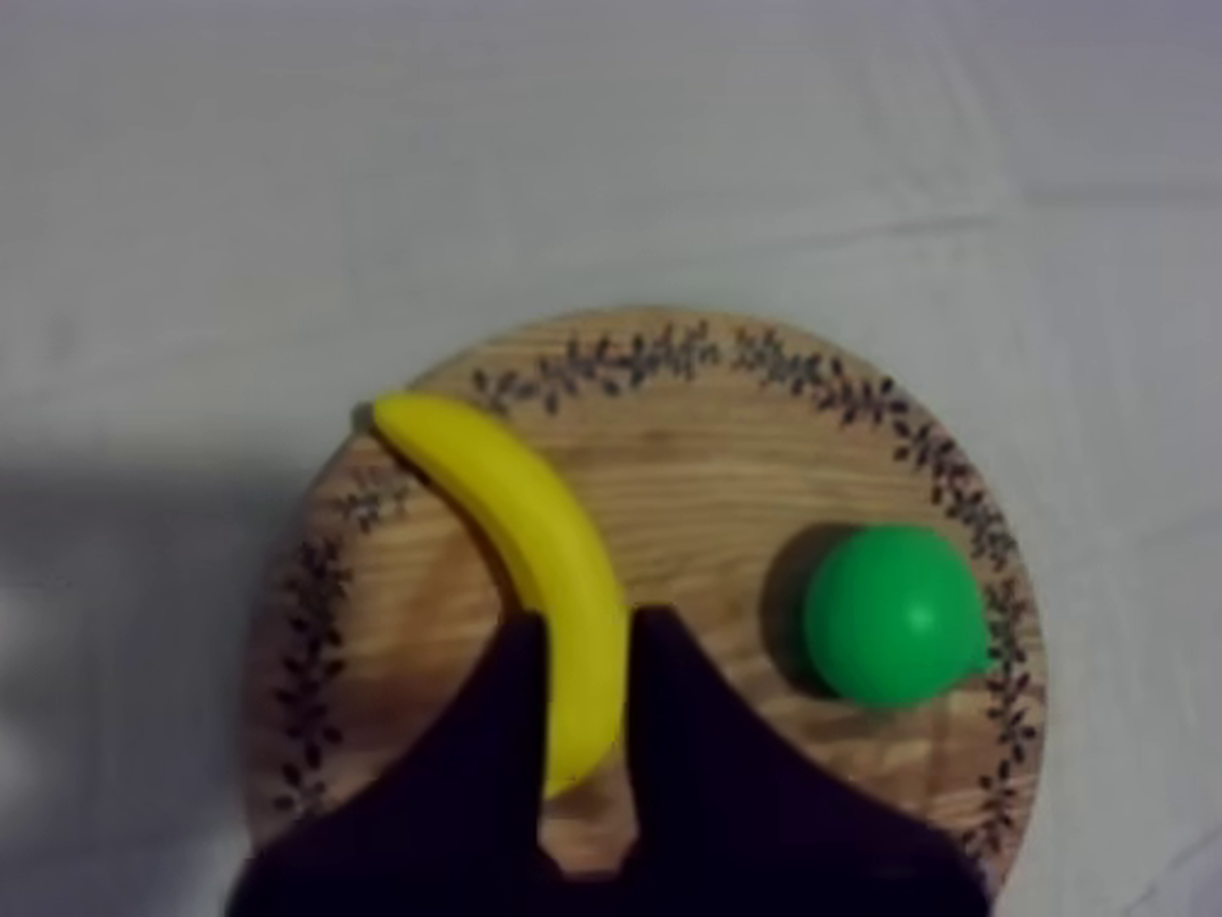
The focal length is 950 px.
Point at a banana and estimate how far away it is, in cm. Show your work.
Position in the image: (459, 445)
Endpoints: (449, 398), (610, 748)
Span in the image = √((610 - 449)² + (748 - 398)²) = 385 px
Real span ≈ 12.9 cm
Depth = focal length × real span / span in the image = 950 × 12.9 / 385 = 31.8 cm
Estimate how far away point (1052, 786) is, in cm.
37.0
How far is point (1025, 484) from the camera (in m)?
0.40
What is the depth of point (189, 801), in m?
0.30
